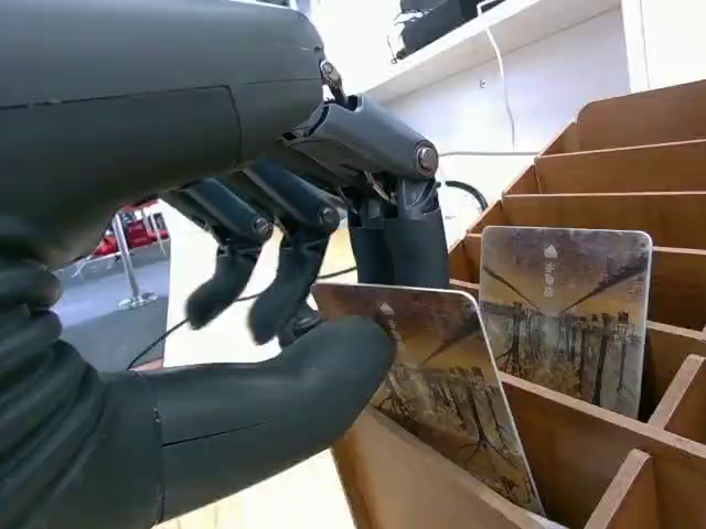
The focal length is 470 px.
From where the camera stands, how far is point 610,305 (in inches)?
3.93

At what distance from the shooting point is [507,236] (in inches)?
4.83

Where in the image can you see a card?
(439, 387)

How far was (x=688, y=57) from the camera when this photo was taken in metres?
0.304

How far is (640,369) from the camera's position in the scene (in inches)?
3.78

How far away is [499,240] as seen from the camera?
0.126 metres
